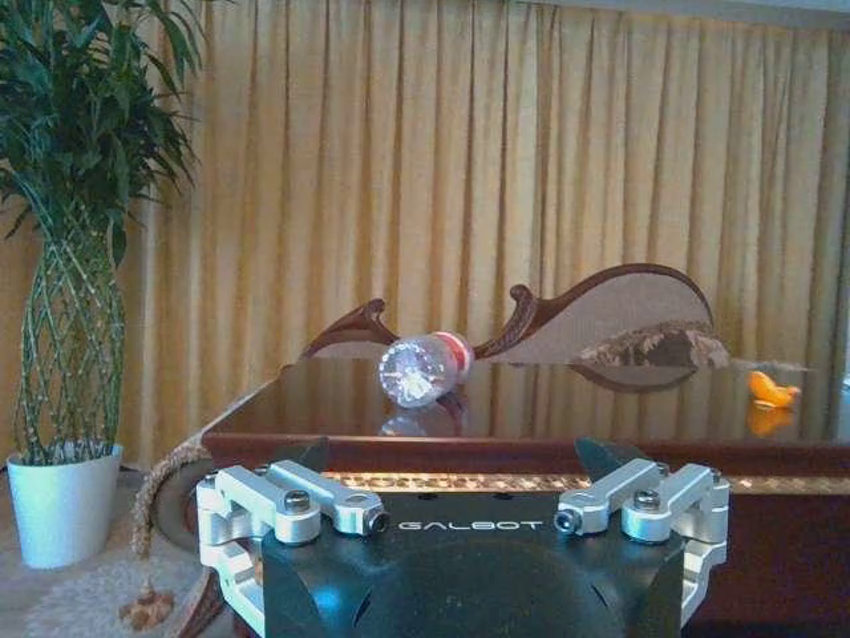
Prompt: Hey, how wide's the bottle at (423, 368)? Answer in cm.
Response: 6.3 centimetres.

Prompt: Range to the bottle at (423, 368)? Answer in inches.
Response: 18.6 inches.

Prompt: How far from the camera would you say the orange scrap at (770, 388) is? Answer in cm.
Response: 55.1 centimetres.

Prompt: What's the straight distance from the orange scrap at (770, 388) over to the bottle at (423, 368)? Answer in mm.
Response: 378 millimetres.

